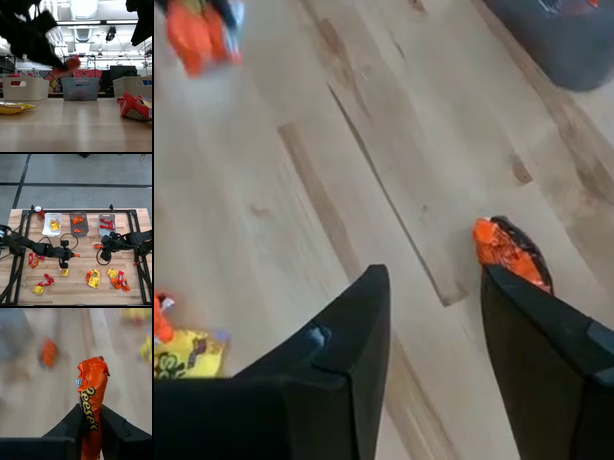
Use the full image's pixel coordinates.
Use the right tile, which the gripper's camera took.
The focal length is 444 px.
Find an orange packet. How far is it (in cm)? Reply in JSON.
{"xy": [514, 254], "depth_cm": 25.1}
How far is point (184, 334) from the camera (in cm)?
25.7
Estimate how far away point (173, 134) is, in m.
0.297
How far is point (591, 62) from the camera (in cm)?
25.7
